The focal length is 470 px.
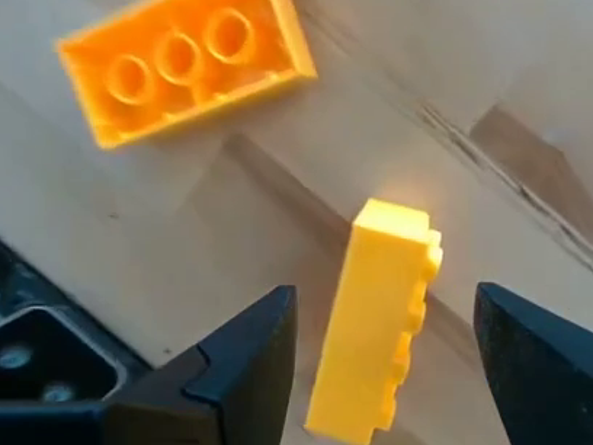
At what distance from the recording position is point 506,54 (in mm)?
124

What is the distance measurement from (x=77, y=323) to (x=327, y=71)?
123mm

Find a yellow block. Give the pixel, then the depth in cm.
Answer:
(377,325), 12.1 cm

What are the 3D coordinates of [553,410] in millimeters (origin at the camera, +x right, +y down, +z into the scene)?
(40, 29, 69)

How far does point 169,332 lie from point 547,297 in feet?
0.43

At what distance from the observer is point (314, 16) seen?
0.14 metres

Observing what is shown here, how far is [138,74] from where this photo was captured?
0.14m

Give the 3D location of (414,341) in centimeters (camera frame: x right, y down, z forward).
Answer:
(3.9, 3.9, 15.2)

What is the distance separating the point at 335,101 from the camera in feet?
0.46

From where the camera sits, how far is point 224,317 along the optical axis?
0.559ft

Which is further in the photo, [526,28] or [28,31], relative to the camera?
[28,31]

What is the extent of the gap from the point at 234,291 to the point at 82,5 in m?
0.10

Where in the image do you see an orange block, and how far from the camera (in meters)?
(185, 50), 0.131 meters

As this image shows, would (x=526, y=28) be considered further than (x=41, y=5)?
No

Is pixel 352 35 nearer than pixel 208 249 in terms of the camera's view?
Yes

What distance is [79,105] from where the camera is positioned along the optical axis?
0.17 meters

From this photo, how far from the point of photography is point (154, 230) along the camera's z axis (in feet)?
0.56

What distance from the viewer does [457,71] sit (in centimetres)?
12.9
